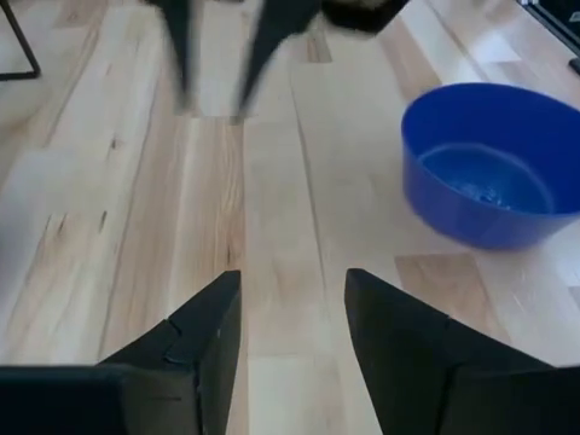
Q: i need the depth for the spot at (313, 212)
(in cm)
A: 27.0 cm
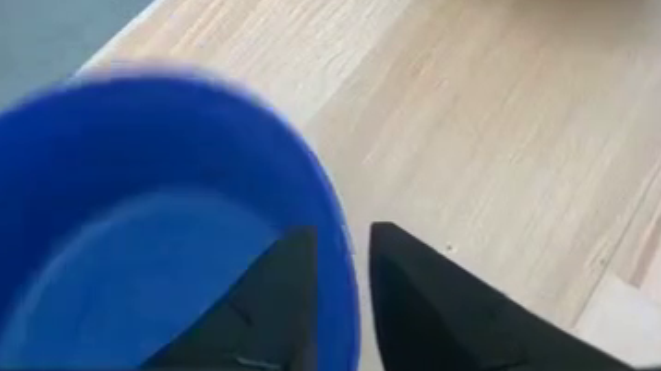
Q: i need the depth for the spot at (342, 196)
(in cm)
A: 20.9 cm
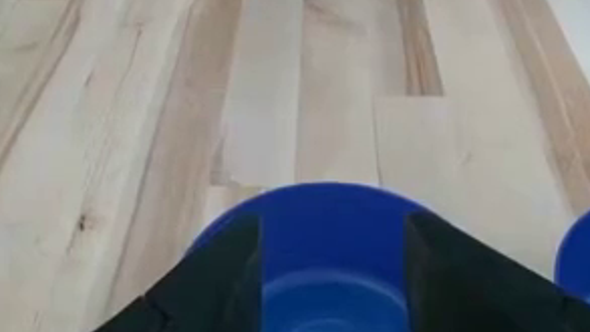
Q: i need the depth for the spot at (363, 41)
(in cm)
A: 43.9 cm
